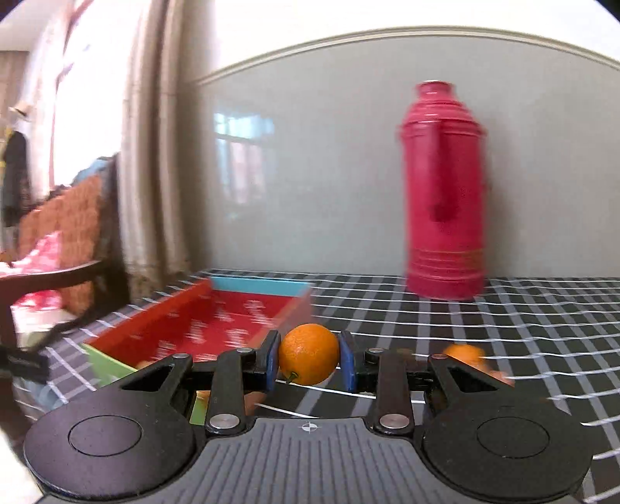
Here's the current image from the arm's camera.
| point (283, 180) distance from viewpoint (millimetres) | 625 |
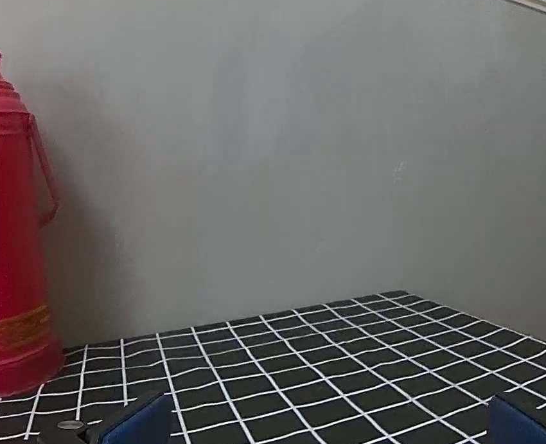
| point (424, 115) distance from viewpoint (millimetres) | 723 |
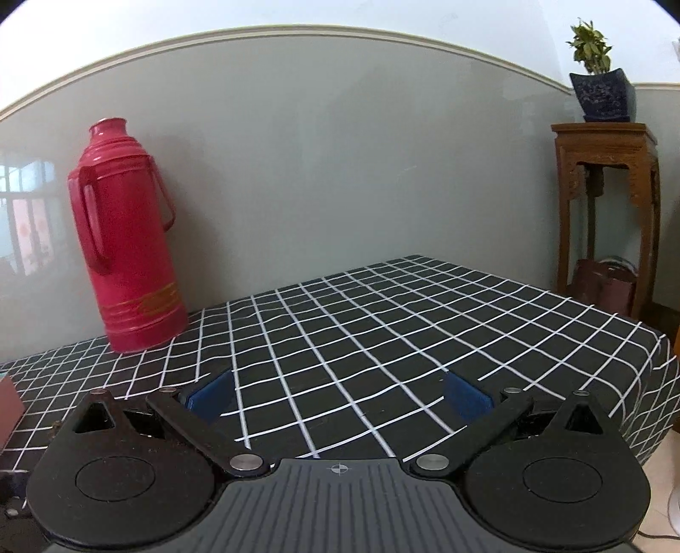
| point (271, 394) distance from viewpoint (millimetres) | 280 |
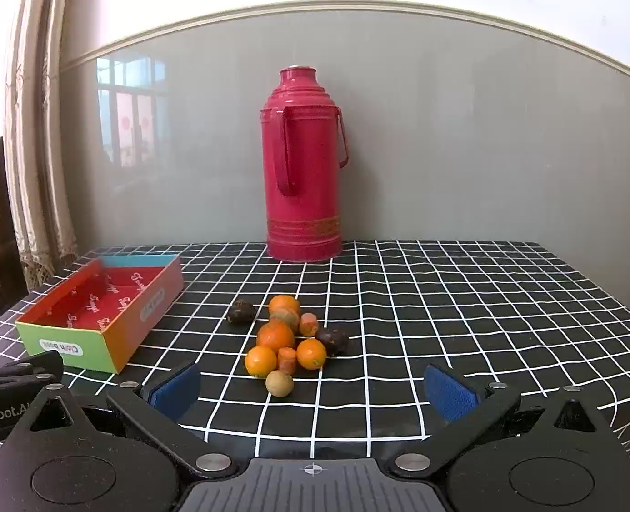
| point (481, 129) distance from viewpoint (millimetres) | 653 |
